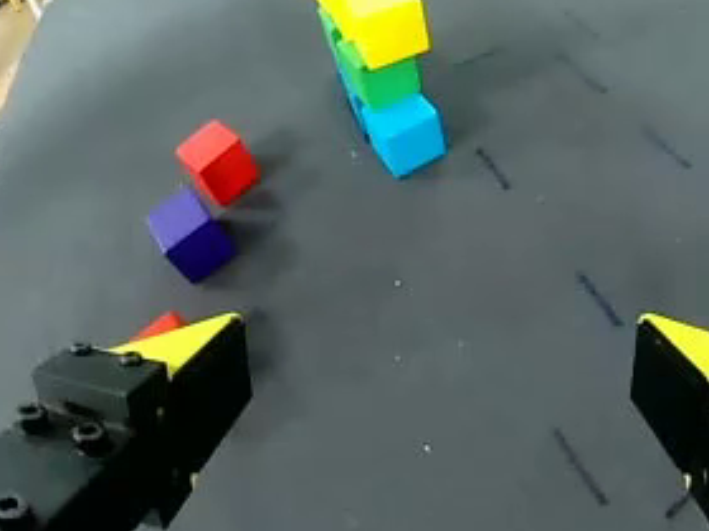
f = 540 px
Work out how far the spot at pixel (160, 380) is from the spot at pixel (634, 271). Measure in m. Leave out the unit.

0.196

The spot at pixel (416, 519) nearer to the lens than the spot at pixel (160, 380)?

no

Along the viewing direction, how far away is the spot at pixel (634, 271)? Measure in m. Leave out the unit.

0.208

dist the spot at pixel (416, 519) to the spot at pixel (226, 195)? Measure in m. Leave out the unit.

0.194

